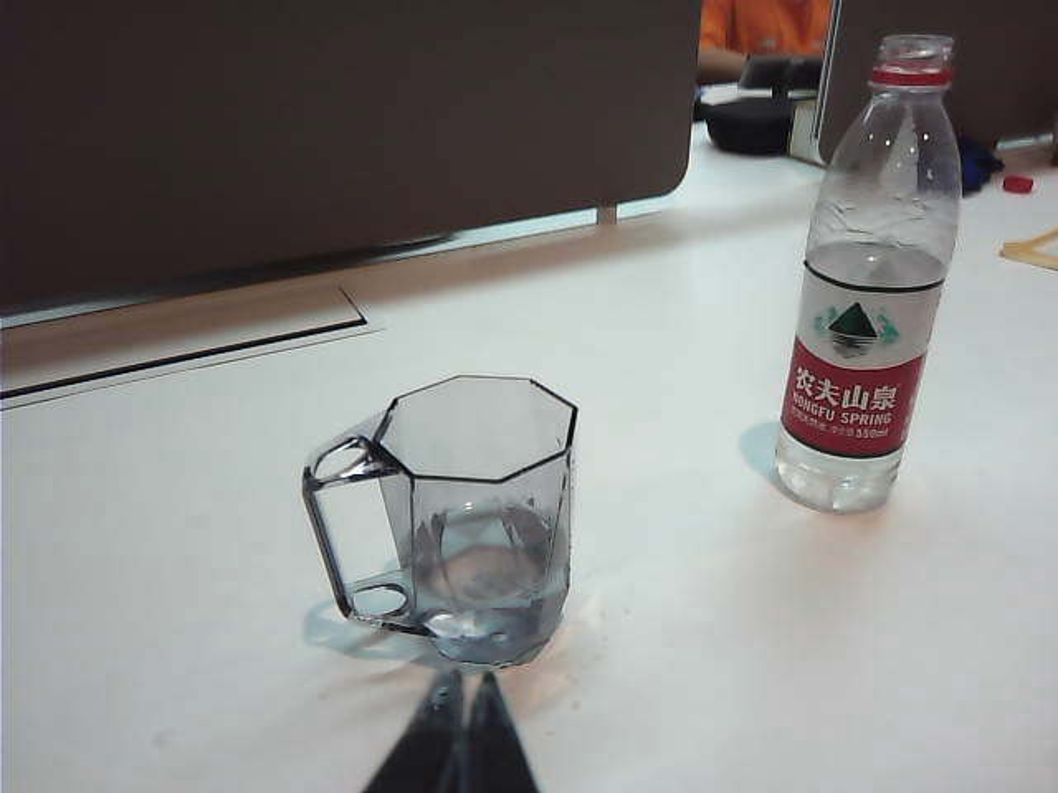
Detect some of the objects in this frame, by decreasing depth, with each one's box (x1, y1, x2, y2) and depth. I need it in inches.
1. black desk partition: [812, 0, 1058, 160]; 40.8 in
2. red bottle cap: [1002, 175, 1033, 193]; 36.9 in
3. yellow wooden object: [1000, 228, 1058, 269]; 29.2 in
4. black desk partition: [0, 0, 699, 312]; 23.3 in
5. clear glass mug: [303, 375, 577, 666]; 13.5 in
6. plastic water bottle: [775, 35, 960, 512]; 13.2 in

